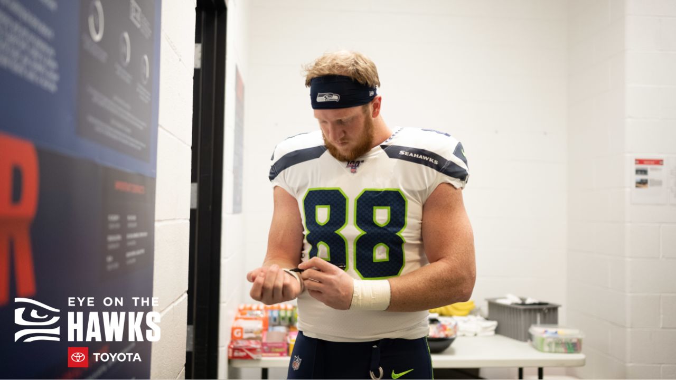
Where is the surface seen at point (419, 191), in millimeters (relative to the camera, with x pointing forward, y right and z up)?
(1406, 240, -4)

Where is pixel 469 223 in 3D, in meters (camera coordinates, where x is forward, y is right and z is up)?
(1.43, 0.39, -0.10)

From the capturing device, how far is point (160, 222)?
1.18m

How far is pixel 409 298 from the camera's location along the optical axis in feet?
4.32

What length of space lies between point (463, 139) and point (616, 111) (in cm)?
105

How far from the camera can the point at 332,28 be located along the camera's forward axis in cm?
375

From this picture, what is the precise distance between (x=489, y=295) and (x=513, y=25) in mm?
2162

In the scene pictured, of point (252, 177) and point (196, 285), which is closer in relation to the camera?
point (196, 285)

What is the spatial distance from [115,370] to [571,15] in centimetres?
409

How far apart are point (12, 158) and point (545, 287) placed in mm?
3852

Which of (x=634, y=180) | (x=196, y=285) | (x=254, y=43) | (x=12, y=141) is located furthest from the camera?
(x=254, y=43)

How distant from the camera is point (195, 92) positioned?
2.35 meters

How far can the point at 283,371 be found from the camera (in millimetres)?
3305

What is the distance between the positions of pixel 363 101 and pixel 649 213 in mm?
2619

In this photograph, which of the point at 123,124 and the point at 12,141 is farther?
the point at 123,124

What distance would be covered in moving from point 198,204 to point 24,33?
184cm

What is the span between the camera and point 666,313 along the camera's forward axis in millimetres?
3088

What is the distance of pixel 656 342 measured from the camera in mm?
3070

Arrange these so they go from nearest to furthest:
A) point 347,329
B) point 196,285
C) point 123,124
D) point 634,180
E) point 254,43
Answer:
point 123,124, point 347,329, point 196,285, point 634,180, point 254,43

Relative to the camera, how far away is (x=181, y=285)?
4.74ft

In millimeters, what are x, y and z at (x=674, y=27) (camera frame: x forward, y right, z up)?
(3180, 2235, 1078)

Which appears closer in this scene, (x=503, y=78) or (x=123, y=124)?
(x=123, y=124)

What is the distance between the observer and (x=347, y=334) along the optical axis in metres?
1.38
